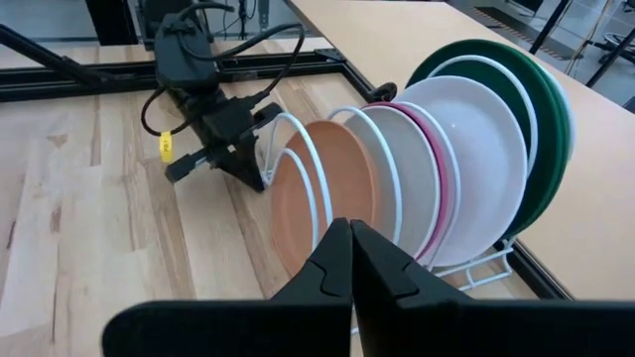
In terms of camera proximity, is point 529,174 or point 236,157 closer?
point 529,174

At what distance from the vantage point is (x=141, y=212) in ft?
1.490

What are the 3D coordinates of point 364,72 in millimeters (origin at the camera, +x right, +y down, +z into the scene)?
(106, -266, 790)

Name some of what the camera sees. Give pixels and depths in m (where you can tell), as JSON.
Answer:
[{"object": "brown plate", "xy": [322, 202]}, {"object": "white plate", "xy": [476, 164], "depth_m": 0.324}, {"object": "pink plate", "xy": [442, 164], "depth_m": 0.313}, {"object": "green plate", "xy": [541, 110], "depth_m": 0.311}]

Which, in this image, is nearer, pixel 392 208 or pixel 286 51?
pixel 392 208

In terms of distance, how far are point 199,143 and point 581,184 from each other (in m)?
0.725

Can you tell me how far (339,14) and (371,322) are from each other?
1.138 metres

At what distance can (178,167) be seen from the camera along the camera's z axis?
395 millimetres

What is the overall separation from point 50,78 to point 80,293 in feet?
1.623

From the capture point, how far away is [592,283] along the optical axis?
1.508ft

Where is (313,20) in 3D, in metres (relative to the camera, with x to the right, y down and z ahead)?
(-0.027, -0.494, 0.982)

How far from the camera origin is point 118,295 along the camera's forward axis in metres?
0.368

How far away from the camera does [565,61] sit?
265.2 cm

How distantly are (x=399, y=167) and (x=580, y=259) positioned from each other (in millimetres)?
380

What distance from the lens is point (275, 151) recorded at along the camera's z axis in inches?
21.32

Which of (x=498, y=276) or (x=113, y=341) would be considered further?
(x=498, y=276)

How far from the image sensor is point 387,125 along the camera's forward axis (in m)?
0.341

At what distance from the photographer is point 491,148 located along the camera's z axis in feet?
1.051
